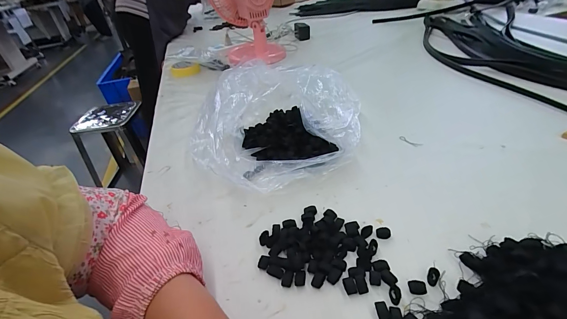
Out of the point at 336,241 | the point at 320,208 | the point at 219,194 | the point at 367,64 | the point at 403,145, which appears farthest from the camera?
the point at 367,64

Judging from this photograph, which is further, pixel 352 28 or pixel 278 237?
pixel 352 28

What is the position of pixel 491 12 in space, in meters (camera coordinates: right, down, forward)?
(0.786, -0.557, 1.077)

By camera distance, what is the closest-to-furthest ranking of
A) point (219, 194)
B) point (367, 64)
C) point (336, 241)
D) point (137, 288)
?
1. point (137, 288)
2. point (336, 241)
3. point (219, 194)
4. point (367, 64)

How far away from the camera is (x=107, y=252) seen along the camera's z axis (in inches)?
10.34

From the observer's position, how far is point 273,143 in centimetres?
48.8

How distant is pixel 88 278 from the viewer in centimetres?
26.2

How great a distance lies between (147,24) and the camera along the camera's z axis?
3.817 ft

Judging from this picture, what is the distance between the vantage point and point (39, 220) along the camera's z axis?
19.6 cm

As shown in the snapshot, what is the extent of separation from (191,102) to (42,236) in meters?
0.530

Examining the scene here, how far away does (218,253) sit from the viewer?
1.113ft

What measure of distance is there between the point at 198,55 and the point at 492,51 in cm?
76.6

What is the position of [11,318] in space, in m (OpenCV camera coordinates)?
(-0.158, 0.092, 0.165)

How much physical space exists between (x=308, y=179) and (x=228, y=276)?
172mm

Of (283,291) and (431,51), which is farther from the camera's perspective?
(431,51)

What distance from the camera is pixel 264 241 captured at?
344 mm

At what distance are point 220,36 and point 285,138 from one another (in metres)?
1.072

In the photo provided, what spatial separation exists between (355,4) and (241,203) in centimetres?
134.5

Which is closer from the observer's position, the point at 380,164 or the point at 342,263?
the point at 342,263

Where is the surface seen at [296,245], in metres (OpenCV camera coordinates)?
(0.015, 0.100, 0.330)

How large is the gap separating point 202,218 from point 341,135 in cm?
23.5

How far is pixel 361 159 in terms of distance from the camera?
43.8 cm

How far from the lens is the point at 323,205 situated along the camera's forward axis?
0.388m
